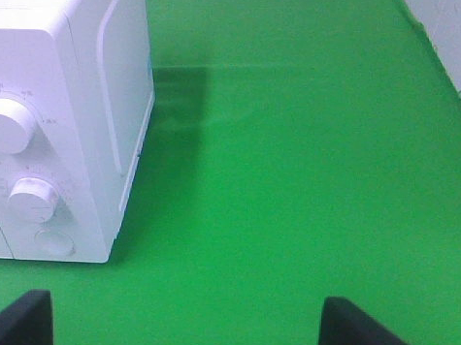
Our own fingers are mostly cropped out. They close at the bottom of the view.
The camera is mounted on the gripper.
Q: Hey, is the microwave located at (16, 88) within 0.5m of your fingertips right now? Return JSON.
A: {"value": true}
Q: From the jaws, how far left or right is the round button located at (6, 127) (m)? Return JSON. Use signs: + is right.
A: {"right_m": -0.122}
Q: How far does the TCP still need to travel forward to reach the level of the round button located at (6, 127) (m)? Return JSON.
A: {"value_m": 0.233}
